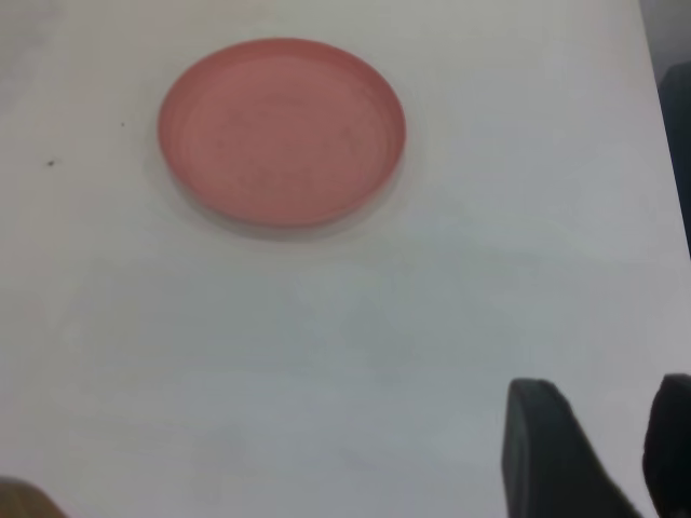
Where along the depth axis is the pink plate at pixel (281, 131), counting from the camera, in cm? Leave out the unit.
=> 56.2
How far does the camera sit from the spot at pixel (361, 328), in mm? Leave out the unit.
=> 473
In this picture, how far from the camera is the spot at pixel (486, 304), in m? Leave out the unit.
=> 0.488
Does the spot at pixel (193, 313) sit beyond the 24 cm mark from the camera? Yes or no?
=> yes
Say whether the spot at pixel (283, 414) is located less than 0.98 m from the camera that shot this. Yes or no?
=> yes
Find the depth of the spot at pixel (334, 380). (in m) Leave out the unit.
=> 0.451
